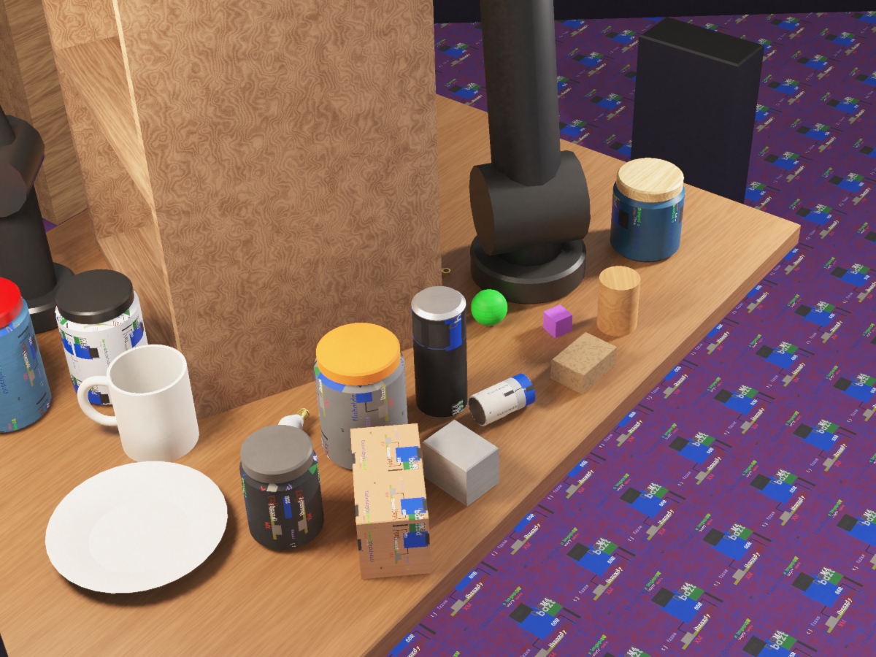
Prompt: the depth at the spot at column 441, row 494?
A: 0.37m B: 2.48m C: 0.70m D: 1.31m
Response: D

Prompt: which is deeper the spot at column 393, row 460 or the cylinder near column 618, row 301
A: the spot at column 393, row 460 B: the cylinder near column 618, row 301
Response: B

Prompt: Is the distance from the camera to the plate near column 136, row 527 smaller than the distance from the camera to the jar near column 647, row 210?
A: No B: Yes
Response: B

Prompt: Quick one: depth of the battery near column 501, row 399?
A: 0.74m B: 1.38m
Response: B

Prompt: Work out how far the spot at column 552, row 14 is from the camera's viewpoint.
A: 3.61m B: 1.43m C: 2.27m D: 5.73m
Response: B

